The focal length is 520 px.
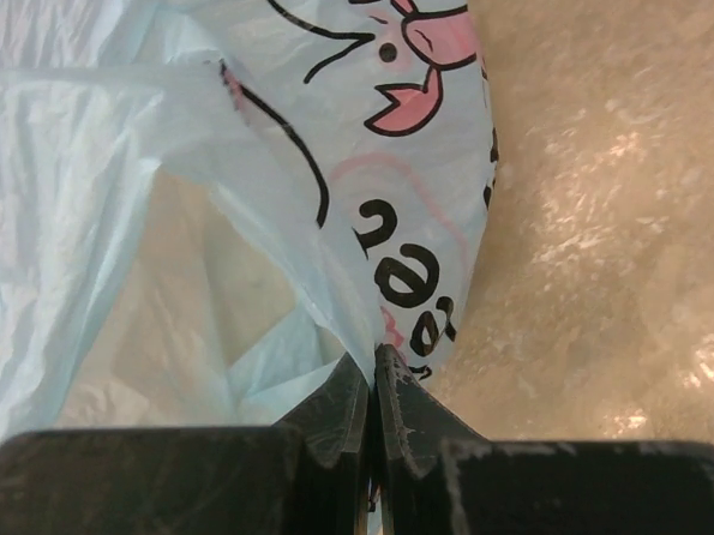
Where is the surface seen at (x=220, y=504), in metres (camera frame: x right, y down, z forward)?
(-0.008, 0.014, 0.031)

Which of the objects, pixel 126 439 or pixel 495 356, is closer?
pixel 126 439

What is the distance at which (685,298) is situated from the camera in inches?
10.80

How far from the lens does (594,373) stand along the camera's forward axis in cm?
29.4

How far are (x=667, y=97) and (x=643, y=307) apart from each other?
11.6 centimetres

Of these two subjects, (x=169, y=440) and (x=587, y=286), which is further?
(x=587, y=286)

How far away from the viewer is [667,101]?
27.4 centimetres

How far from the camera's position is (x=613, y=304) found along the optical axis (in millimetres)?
289

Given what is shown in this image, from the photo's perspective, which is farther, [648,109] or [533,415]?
[533,415]

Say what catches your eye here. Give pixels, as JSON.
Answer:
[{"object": "plastic bag", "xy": [43, 154]}]

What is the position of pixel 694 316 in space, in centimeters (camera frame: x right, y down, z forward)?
(18.4, 2.6, 27.3)

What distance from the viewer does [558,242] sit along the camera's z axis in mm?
300

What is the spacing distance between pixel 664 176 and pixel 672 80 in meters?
0.052

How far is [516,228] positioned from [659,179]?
0.081 m

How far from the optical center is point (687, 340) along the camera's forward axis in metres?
0.275

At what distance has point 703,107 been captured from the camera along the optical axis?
10.53 inches

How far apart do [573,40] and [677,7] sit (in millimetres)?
54

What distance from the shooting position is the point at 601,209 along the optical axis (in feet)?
0.950
